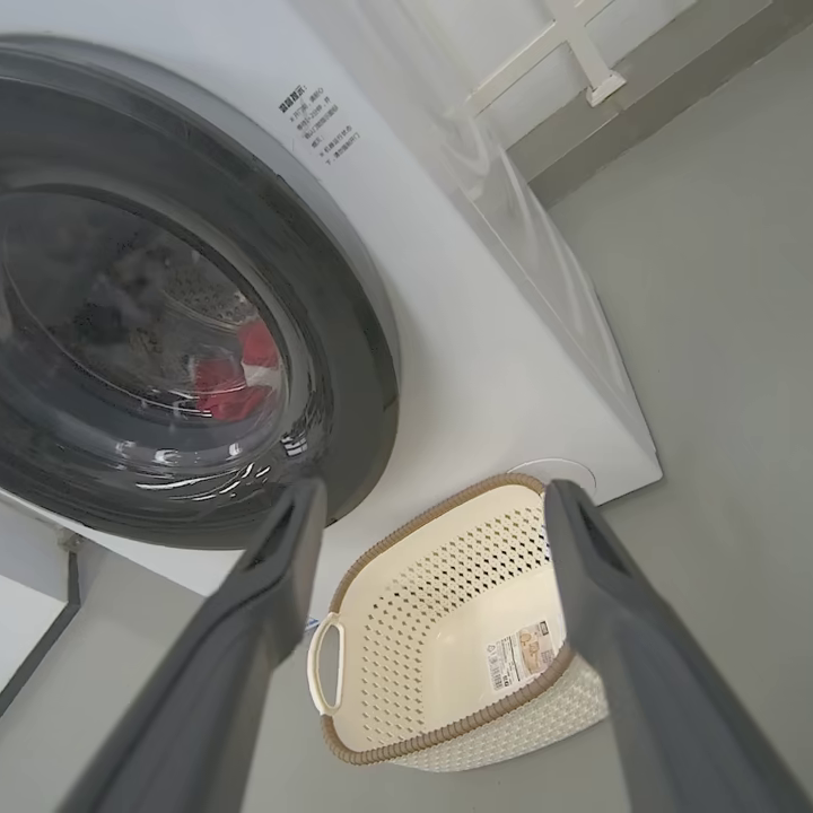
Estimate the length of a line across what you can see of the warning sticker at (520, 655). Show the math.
Real size ~ 7.5 cm
Opposite edges: (489, 672), (552, 640)
Apparent size = sqrt((552 - 489)**2 + (672 - 640)**2) = 71 px
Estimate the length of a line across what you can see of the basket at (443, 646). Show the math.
Real size ~ 23.4 cm
Opposite edges: (407, 524), (479, 766)
Apparent size = sqrt((479 - 407)**2 + (766 - 524)**2) = 252 px
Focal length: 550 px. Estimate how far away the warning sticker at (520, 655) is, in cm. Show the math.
Depth = focal length * real size / apparent size = 550 * 7.5 / 71 = 58.1 cm
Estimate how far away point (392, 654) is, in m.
0.607
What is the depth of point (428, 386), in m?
0.480
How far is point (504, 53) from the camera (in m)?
1.049
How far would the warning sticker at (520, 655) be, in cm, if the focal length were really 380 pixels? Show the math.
Depth = focal length * real size / apparent size = 380 * 7.5 / 71 = 40.1 cm
